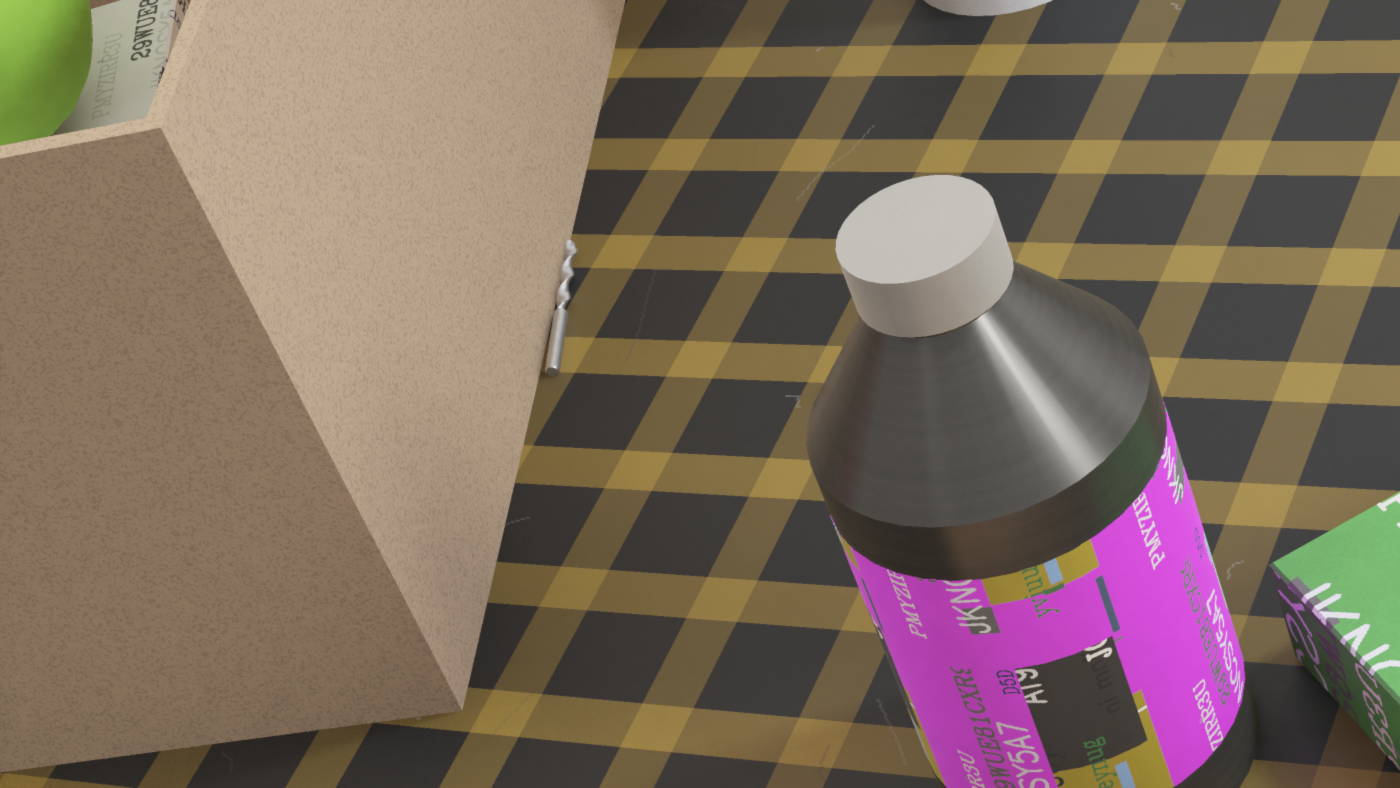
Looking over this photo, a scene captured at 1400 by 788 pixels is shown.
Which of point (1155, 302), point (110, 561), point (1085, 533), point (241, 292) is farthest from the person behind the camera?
point (1155, 302)

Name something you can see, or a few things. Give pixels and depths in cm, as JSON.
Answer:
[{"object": "bottle", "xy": [1021, 515], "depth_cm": 63.7}]

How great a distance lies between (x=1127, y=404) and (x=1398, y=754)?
0.100 m

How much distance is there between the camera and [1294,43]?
879 millimetres

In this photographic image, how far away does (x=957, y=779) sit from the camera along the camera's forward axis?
2.288 ft

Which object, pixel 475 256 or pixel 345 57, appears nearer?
pixel 345 57

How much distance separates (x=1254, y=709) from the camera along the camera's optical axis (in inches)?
27.97

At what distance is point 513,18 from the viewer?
2.943ft

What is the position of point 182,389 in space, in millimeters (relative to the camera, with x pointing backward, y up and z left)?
(-734, 1, 108)

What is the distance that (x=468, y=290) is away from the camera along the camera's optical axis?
0.836 meters

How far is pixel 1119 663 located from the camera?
0.665 meters

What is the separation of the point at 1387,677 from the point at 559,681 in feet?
0.657

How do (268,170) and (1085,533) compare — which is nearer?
(1085,533)

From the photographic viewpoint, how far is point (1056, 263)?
2.769 feet

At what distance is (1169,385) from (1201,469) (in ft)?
0.100

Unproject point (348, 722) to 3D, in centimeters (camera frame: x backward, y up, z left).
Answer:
(-79.9, -7.5, 8.0)

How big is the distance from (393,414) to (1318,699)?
21.2 centimetres

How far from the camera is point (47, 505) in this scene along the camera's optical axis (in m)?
0.763
